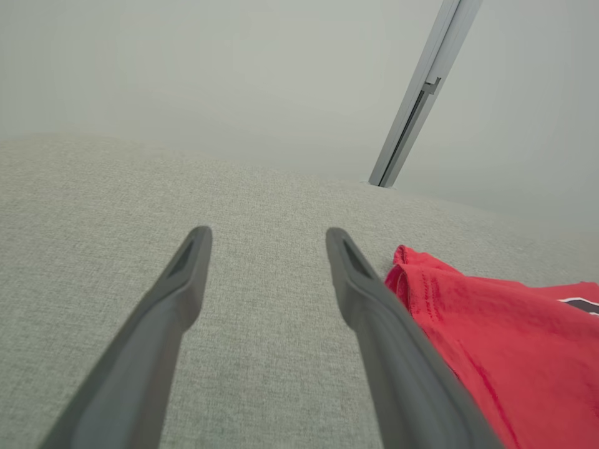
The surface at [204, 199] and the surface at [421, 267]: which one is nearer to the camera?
surface at [421, 267]
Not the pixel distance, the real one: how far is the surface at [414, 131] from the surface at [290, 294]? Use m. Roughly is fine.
0.61
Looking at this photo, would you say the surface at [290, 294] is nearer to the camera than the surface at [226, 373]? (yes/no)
No
